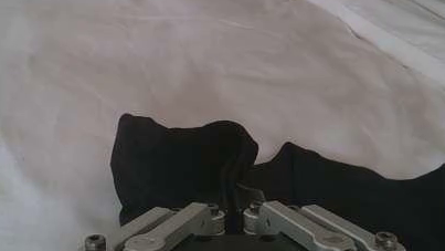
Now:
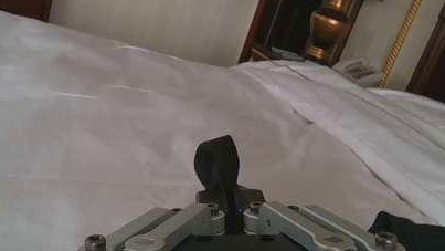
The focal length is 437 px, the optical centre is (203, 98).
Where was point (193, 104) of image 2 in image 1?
out of view
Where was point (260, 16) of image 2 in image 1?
out of view
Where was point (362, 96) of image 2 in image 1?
out of view
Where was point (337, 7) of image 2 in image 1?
out of view
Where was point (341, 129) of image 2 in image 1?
out of view
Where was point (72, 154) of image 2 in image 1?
out of view
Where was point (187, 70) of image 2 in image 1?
out of view
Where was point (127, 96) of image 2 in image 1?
out of view
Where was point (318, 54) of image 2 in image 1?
out of view
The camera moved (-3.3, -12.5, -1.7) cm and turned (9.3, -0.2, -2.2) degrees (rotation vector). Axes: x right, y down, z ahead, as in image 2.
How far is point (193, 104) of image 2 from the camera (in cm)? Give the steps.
In image 1: out of view, so can't triangulate
Estimated depth ≈ 92.1 cm
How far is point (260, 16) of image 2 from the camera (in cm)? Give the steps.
In image 1: out of view, so can't triangulate
Estimated depth ≈ 346.5 cm
